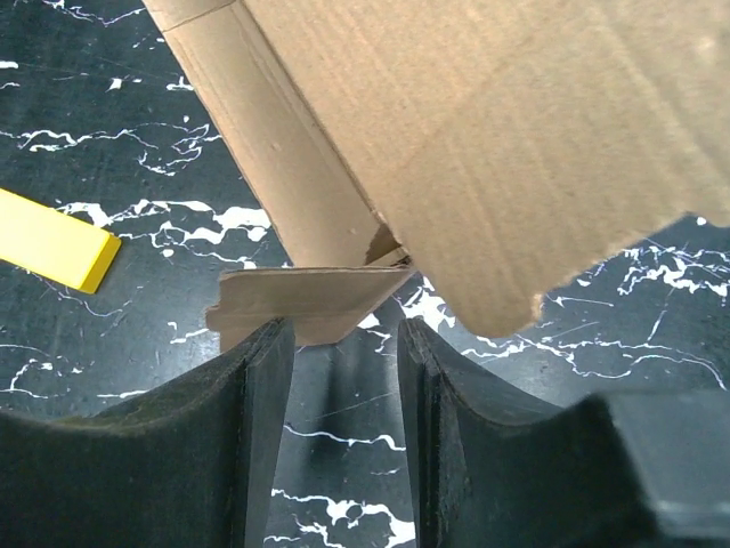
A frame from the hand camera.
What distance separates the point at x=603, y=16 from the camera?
0.075 metres
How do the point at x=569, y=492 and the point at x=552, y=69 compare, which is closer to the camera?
the point at x=569, y=492
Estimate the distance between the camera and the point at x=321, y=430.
0.202 metres
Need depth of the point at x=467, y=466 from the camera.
0.071 metres
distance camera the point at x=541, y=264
0.088 metres
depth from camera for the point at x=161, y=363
0.205 metres
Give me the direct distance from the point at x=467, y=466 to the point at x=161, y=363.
0.173 metres
